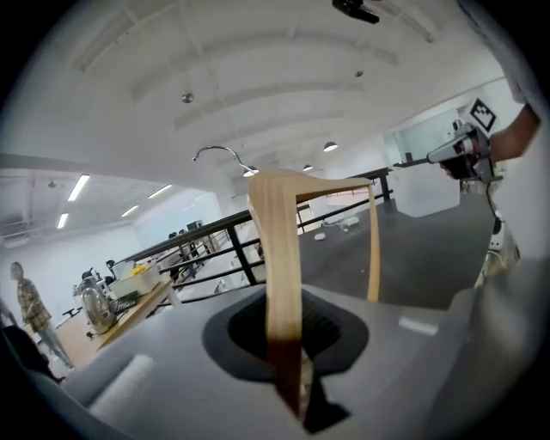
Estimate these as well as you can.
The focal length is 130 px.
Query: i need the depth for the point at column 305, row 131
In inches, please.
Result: About 184.1 inches.
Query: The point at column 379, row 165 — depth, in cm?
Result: It's 402.1 centimetres away.
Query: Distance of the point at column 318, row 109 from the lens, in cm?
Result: Around 354.8 centimetres.
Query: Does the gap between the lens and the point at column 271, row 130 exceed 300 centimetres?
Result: Yes
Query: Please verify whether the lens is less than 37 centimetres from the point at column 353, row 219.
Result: No
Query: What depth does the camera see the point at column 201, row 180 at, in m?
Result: The depth is 3.778 metres.
